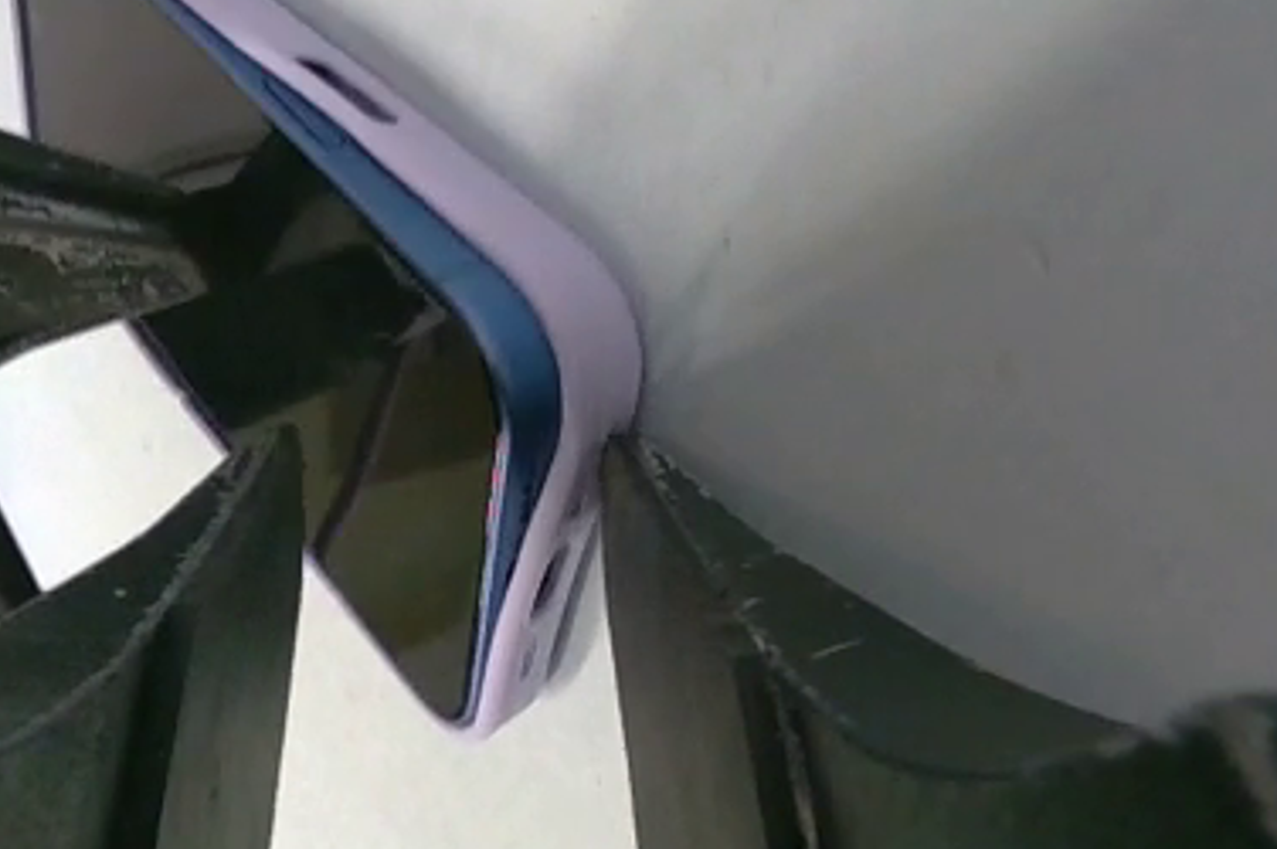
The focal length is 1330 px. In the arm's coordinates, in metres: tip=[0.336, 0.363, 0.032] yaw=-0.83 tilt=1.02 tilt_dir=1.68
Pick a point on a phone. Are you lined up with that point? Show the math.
Phone: at (446, 344)
Where the gripper would land if lowered vertically: (471, 410)
Offset right in the picture ≈ -0.005 m
Offset up in the picture ≈ 0.006 m
Picture right, in the arm's axes = (cos(yaw), sin(yaw)) = (cos(-0.83), sin(-0.83)) = (0.675, -0.738)
Picture up, in the arm's axes = (-sin(yaw), cos(yaw)) = (0.738, 0.675)
Move = offset right * picture right + offset up * picture up = -0.005 * (0.675, -0.738) + 0.006 * (0.738, 0.675) = (0.001, 0.008) m
Target = tip + move = (0.336, 0.363) + (0.001, 0.008) = (0.337, 0.371) m
Distance to move = sqrt(0.001^2 + 0.008^2) = 0.008 m
Lined up (within 0.02 m)? 0.008 < 0.02, so yes
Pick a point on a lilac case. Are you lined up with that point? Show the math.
Lilac case: at (545, 259)
Where the gripper would land if lowered vertically: (471, 410)
Offset right in the picture ≈ 0.003 m
Offset up in the picture ≈ 0.017 m
Picture right, in the arm's axes = (cos(yaw), sin(yaw)) = (cos(-0.83), sin(-0.83)) = (0.675, -0.738)
Picture up, in the arm's axes = (-sin(yaw), cos(yaw)) = (0.738, 0.675)
Move = offset right * picture right + offset up * picture up = 0.003 * (0.675, -0.738) + 0.017 * (0.738, 0.675) = (0.015, 0.009) m
Target = tip + move = (0.336, 0.363) + (0.015, 0.009) = (0.351, 0.372) m
Distance to move = sqrt(0.015^2 + 0.009^2) = 0.017 m
Lined up (within 0.02 m)? 0.017 < 0.02, so yes
